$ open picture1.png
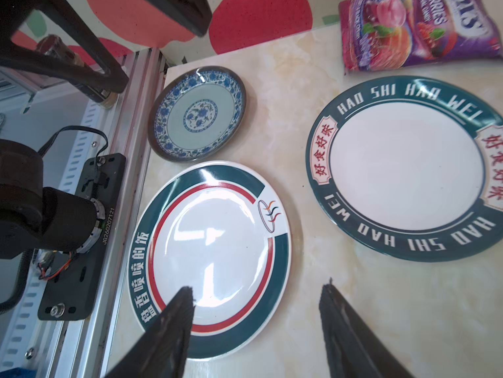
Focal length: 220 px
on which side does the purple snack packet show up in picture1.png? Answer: Right
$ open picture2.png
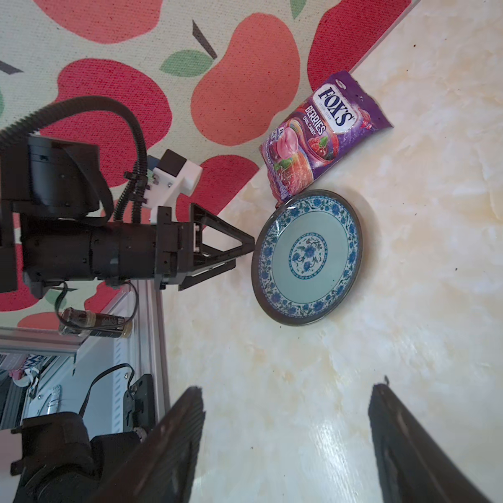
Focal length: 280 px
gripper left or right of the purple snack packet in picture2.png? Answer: Left
